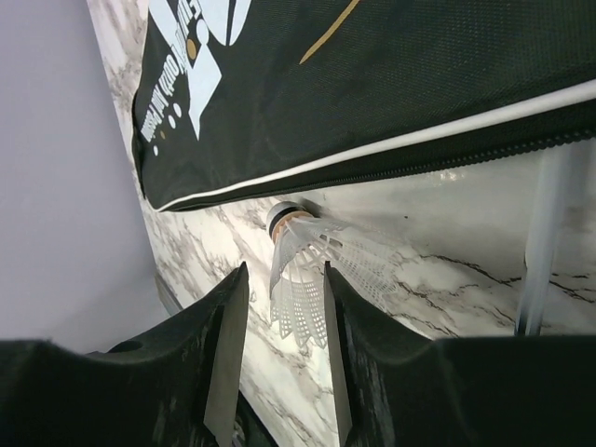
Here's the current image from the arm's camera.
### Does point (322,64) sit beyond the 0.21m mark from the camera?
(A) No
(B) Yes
(A)

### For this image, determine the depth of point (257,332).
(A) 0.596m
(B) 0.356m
(B)

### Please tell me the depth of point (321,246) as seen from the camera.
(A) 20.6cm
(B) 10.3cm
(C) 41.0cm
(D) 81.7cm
(A)

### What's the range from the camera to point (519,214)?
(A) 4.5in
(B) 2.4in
(A)

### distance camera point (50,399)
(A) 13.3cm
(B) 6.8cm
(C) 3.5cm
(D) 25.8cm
(C)

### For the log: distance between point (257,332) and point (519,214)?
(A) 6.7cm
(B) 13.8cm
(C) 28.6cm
(C)

